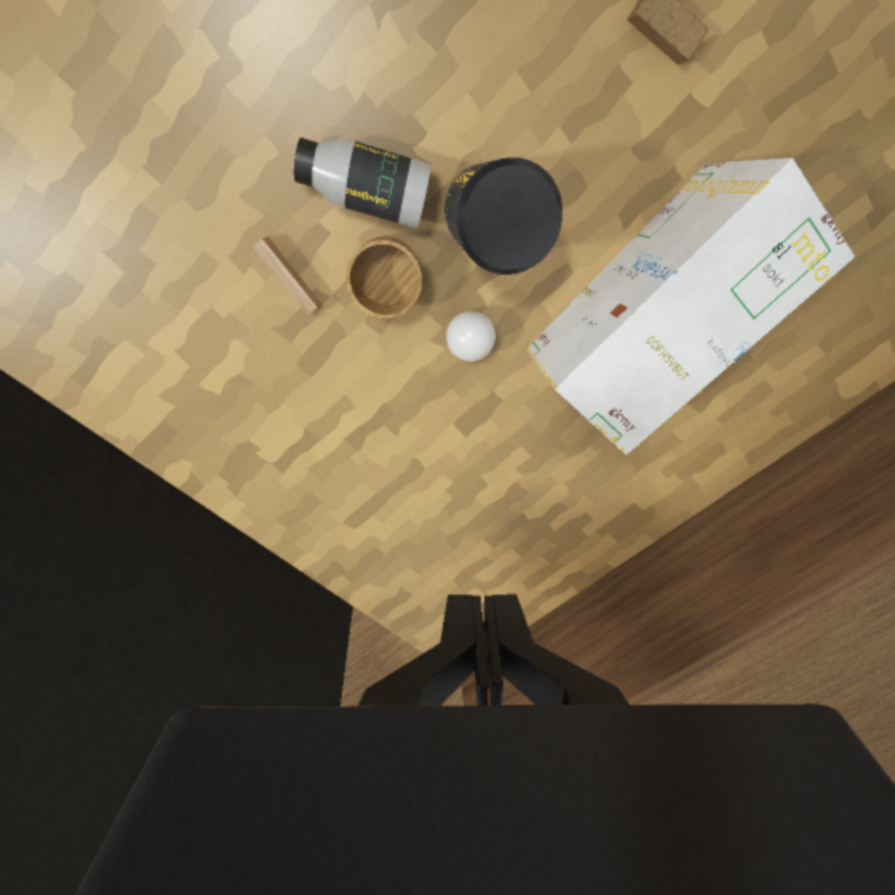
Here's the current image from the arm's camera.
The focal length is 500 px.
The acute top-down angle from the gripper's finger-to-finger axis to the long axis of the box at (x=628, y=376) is 48°.
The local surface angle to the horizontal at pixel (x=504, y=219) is 0°.
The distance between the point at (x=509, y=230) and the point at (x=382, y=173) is 0.115m.
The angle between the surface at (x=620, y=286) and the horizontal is 90°.
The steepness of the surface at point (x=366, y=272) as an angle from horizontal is 0°.
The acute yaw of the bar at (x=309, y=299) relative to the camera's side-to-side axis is 56°.
